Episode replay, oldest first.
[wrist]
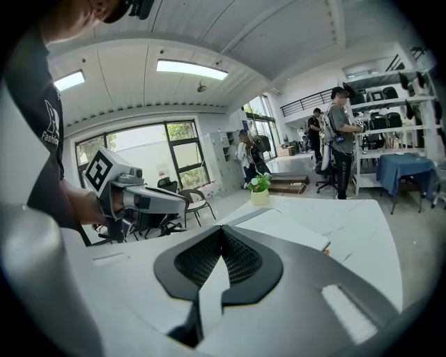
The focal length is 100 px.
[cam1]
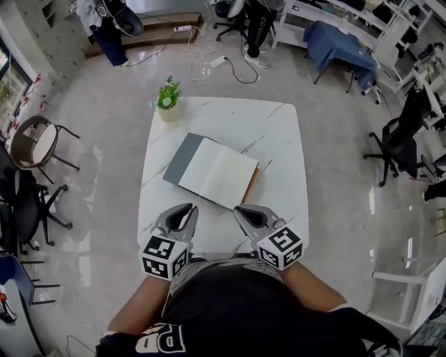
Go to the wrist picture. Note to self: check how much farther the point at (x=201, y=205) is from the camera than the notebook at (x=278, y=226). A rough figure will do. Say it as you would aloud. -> one hundred forty-three centimetres
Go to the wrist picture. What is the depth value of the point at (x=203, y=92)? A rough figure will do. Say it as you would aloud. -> two hundred thirty-one centimetres
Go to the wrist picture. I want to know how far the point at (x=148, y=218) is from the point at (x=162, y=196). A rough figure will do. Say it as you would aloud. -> seven centimetres
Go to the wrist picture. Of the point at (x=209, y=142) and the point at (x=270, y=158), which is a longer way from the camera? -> the point at (x=270, y=158)
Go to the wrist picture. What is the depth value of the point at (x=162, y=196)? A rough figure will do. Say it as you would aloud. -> fifteen centimetres
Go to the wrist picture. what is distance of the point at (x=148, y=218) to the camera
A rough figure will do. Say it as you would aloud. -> seventeen centimetres
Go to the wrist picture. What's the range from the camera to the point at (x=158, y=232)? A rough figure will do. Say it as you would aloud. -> one hundred seventy-six centimetres
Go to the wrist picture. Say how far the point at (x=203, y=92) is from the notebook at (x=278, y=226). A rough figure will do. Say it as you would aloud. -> three hundred fifteen centimetres
